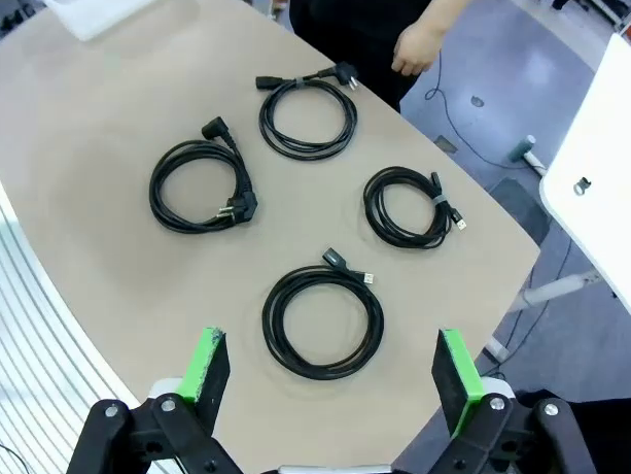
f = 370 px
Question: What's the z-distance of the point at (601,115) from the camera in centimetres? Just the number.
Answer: 73.2

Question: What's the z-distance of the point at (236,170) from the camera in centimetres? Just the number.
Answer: 52.3

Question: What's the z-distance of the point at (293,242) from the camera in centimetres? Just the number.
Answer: 51.1

